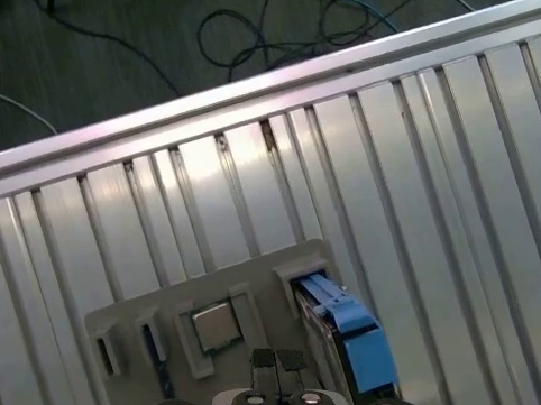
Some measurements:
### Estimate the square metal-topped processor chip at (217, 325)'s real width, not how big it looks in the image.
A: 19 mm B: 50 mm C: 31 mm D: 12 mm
C

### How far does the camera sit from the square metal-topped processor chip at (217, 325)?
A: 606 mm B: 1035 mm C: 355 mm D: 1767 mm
C

